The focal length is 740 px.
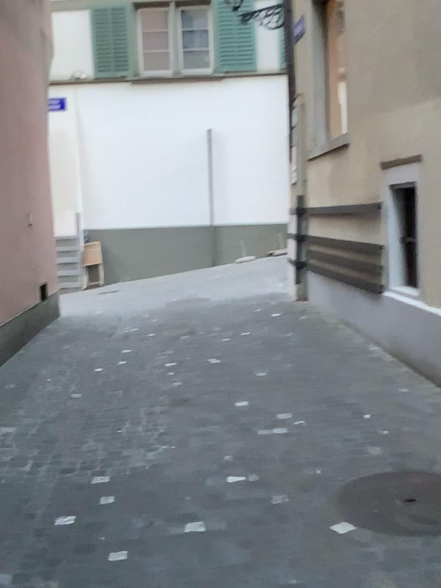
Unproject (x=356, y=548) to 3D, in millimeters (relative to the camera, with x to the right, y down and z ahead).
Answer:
(547, 1023, 2973)

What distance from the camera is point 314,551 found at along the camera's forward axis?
2975 mm

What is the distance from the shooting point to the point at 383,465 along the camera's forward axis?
381cm

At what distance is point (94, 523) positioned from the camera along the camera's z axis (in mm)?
3378

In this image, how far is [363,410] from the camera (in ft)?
15.7

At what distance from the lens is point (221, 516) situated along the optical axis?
3352 millimetres

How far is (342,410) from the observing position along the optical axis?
481 cm

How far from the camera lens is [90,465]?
13.5ft

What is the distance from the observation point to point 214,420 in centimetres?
480

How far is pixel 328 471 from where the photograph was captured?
3776mm
